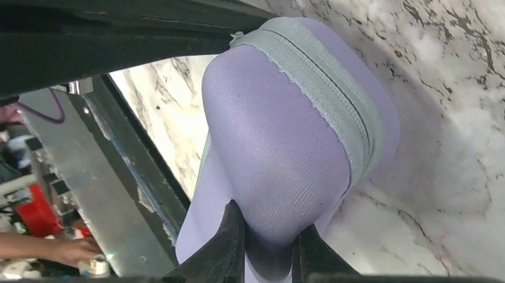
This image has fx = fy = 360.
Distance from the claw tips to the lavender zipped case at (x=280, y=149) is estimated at 2.1 in.
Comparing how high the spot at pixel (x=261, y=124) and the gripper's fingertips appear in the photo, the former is higher.
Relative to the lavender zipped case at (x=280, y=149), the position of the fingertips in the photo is lower.
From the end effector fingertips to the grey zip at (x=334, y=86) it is 2.6 in.
